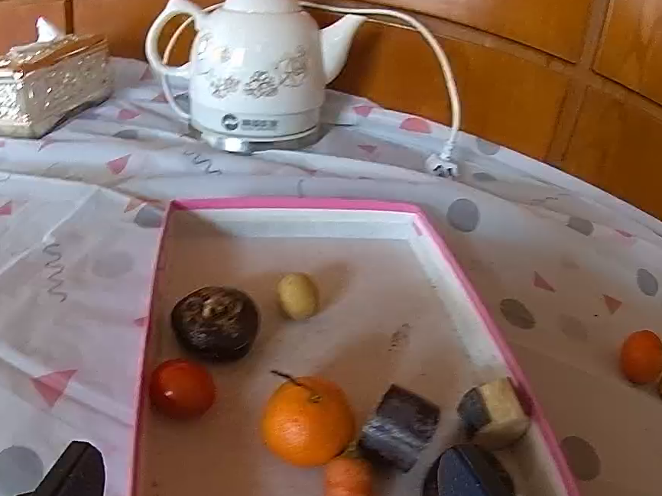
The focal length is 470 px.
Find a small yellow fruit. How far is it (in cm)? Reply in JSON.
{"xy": [296, 291], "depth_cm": 26.7}
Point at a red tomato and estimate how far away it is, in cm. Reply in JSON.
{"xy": [182, 388], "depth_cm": 20.8}
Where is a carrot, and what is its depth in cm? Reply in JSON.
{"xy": [348, 474], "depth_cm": 18.3}
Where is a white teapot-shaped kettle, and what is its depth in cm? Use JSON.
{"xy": [258, 70], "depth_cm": 41.0}
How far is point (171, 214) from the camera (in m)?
0.32
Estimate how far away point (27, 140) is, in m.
0.47
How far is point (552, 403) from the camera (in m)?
0.25
